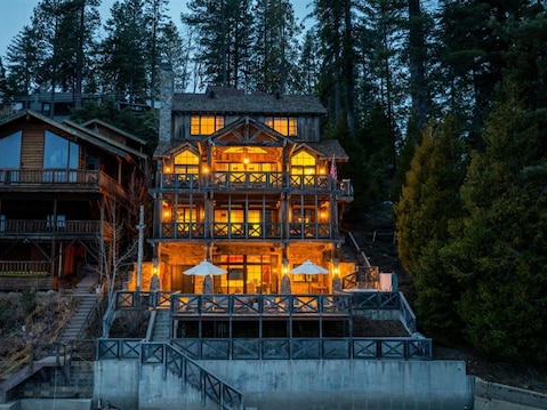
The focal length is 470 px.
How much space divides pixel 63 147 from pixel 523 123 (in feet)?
75.4

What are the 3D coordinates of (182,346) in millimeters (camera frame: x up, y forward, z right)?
(-5267, 17242, -3406)

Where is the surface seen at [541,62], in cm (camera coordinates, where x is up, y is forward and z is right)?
(564, 1920, 1056)

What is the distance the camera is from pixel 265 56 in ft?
152

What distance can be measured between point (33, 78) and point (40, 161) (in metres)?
32.5

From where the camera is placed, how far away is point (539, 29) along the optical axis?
59.1ft

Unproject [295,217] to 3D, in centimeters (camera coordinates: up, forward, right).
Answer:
(-74, 2766, 125)

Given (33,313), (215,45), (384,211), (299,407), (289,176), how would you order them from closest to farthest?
1. (299,407)
2. (33,313)
3. (289,176)
4. (384,211)
5. (215,45)

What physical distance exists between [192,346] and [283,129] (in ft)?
51.8

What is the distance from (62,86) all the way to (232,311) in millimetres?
46405

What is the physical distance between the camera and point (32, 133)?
1034 inches

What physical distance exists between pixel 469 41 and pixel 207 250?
60.6ft

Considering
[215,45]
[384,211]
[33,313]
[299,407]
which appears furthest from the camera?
[215,45]

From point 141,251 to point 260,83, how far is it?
95.4ft

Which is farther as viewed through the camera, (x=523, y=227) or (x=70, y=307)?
(x=70, y=307)

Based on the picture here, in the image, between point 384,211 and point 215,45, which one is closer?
point 384,211

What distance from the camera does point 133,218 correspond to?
28.9m

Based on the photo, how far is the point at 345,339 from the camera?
57.7 ft

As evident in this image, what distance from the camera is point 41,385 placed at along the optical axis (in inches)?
655

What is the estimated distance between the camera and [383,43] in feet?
137

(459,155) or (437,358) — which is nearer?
(437,358)

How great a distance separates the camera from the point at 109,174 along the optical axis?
28.9m

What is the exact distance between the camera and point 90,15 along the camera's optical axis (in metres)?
47.6
